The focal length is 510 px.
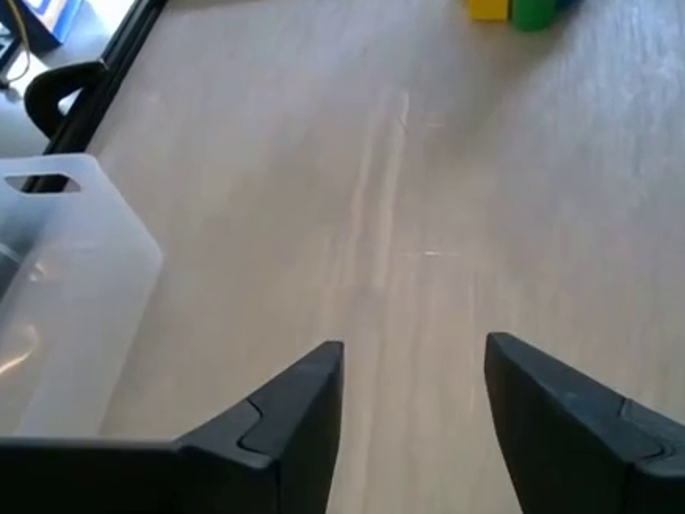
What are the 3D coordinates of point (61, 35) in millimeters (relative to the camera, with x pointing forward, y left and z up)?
(2437, 1331, 1052)

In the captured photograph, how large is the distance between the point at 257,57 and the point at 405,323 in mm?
293

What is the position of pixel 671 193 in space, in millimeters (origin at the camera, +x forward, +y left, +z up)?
(280, -184, 36)

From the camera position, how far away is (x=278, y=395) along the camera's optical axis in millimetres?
73

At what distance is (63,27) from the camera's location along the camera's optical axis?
2.458 metres

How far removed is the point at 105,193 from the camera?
300 millimetres

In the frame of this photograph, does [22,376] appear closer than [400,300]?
No

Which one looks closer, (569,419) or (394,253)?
(569,419)

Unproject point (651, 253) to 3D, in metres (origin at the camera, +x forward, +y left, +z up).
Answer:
(0.264, -0.164, 0.002)

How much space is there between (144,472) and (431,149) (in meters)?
0.327

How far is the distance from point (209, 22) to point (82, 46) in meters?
2.270

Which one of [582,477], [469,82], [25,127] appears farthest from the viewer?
[25,127]

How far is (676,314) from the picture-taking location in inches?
9.62

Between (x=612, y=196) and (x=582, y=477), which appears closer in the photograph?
(x=582, y=477)

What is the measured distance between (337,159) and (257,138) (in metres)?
0.073

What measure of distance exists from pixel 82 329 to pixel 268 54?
27.4 cm

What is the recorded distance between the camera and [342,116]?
0.380m

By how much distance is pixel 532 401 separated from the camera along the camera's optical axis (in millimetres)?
80

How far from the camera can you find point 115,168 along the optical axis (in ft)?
1.365

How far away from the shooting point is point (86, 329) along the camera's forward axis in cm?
33.0

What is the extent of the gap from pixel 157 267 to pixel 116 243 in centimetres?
3.6

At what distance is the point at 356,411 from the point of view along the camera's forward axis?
0.260 metres

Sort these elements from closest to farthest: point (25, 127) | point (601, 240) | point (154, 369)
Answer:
point (601, 240)
point (154, 369)
point (25, 127)
